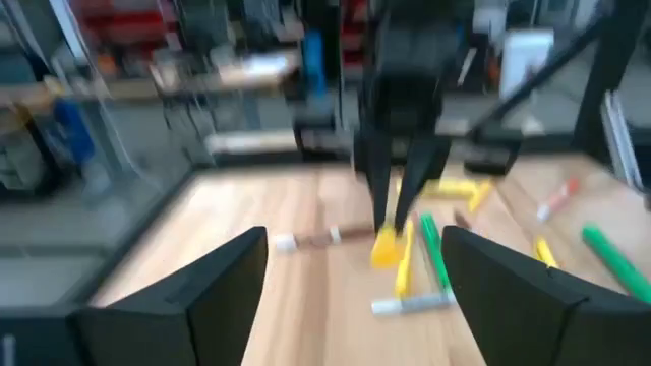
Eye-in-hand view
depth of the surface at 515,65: 130 in
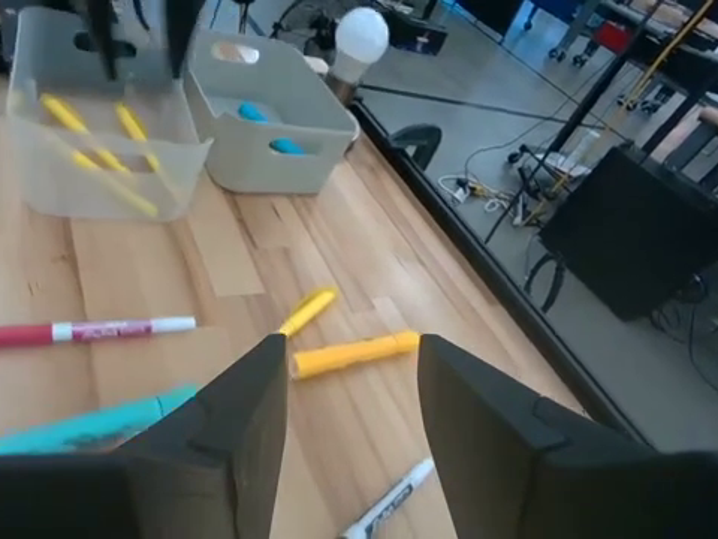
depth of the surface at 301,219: 19 in
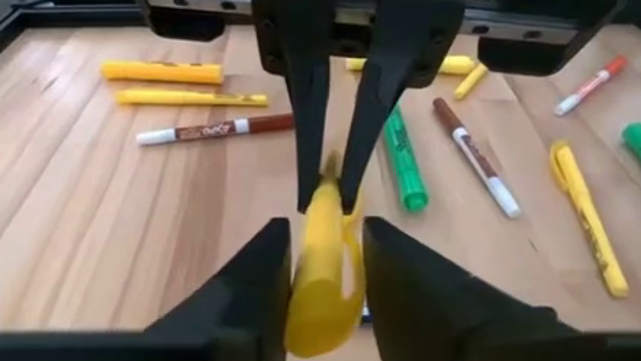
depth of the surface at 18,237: 11 in
